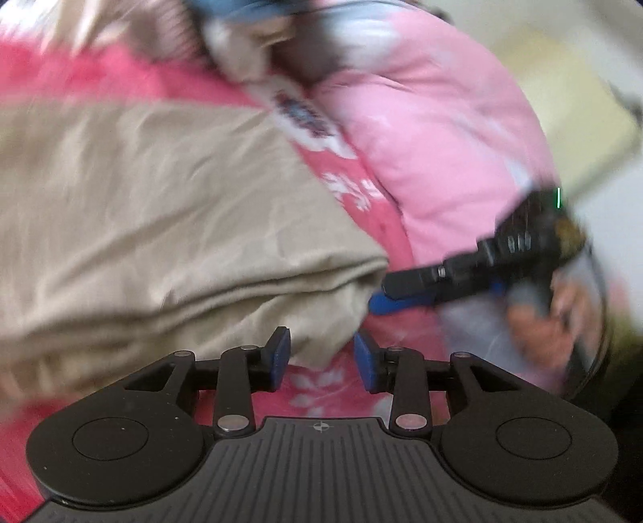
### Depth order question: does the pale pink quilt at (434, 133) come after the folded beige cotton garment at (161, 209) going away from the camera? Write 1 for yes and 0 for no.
1

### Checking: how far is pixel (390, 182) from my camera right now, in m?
Roughly 0.438 m.

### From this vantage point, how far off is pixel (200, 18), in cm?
Roughly 27.3 cm.

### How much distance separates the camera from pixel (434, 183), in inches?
Roughly 15.1 in.

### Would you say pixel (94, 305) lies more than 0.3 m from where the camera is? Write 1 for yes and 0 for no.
0

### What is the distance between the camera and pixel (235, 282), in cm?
Roughly 16.7 cm.

